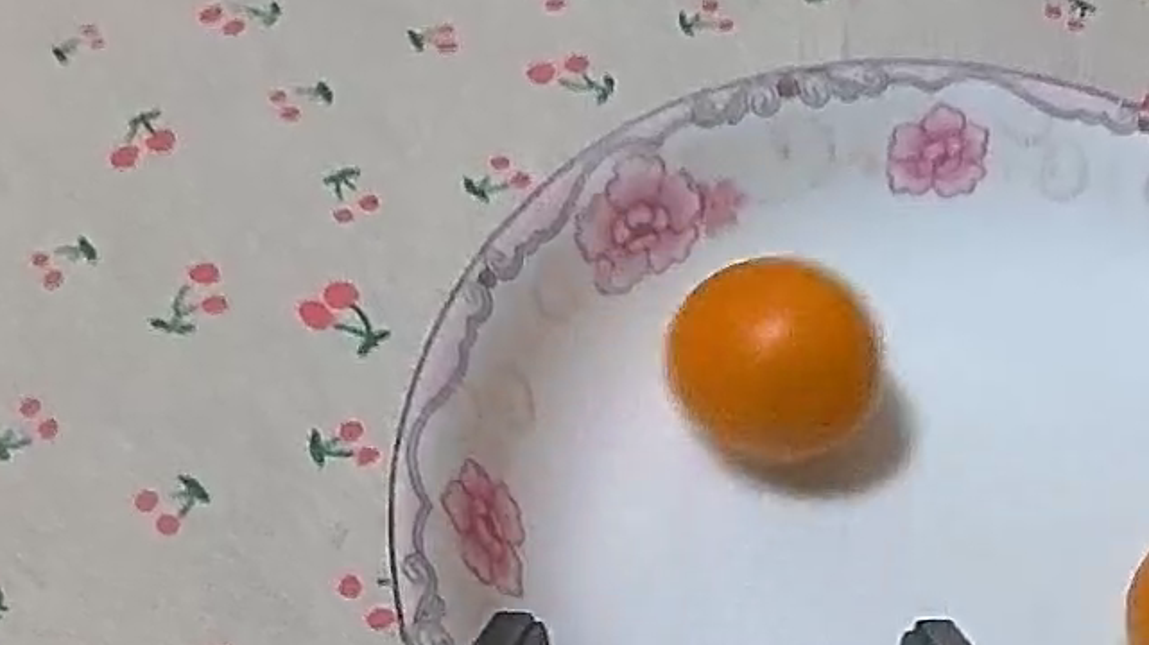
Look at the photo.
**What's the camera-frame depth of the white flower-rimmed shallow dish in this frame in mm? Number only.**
250

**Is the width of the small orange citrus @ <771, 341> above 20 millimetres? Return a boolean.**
True

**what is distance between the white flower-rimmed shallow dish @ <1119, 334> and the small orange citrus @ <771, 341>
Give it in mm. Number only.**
80

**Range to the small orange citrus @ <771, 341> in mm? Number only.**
208

